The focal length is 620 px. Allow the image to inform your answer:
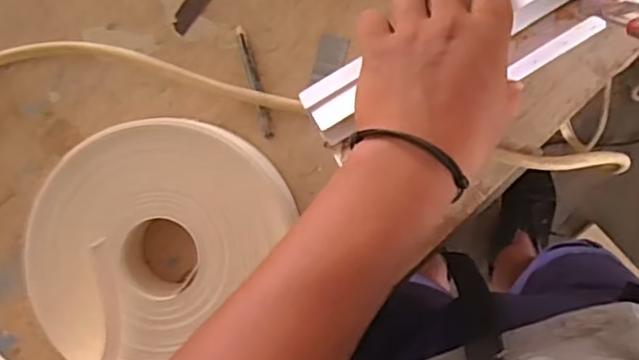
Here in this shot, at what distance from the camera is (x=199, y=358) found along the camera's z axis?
0.264 meters

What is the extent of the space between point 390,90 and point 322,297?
0.118 meters

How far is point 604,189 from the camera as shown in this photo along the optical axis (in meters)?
1.247

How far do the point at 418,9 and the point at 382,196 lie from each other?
0.124m

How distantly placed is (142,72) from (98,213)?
0.105 metres

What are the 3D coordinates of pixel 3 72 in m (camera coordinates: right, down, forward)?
(-0.241, -0.082, 0.454)

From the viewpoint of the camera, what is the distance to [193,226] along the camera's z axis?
0.400m

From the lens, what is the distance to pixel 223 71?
1.417 feet

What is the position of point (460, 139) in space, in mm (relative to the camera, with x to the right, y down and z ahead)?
(71, -21, 315)

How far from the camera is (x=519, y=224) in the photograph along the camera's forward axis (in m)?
1.174

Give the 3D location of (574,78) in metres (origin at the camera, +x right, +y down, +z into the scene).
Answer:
(0.171, -0.069, 0.417)

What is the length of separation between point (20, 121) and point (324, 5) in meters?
0.241

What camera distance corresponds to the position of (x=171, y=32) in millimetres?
433

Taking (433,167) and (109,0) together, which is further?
(109,0)

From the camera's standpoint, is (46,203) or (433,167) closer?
(433,167)

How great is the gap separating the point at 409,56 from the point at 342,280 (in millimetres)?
129

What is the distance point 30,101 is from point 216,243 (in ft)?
0.608

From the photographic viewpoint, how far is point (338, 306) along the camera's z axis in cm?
28.1

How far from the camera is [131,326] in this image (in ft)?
1.325

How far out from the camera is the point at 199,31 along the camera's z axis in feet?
1.421
